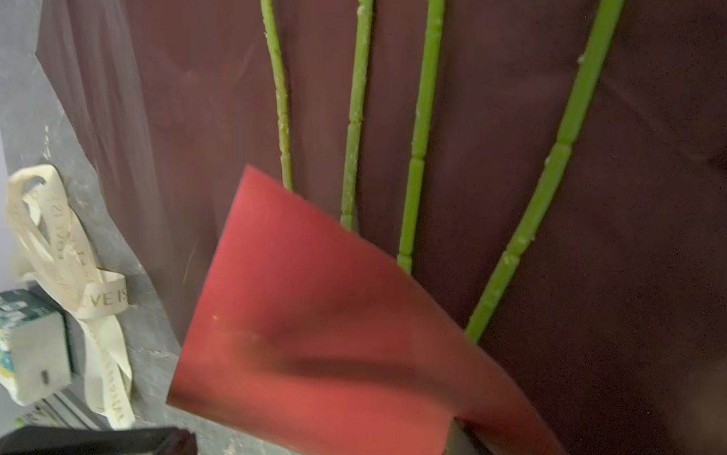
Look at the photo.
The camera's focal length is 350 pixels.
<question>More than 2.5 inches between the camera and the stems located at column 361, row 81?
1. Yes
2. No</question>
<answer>1</answer>
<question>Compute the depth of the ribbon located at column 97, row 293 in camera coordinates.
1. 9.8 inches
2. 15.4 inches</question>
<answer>1</answer>
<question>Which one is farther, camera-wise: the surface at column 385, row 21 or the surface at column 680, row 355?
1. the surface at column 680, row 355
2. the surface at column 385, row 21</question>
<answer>2</answer>
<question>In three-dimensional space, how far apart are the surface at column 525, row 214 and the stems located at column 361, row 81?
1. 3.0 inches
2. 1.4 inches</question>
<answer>1</answer>
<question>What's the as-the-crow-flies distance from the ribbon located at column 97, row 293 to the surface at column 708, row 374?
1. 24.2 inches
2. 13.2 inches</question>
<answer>2</answer>
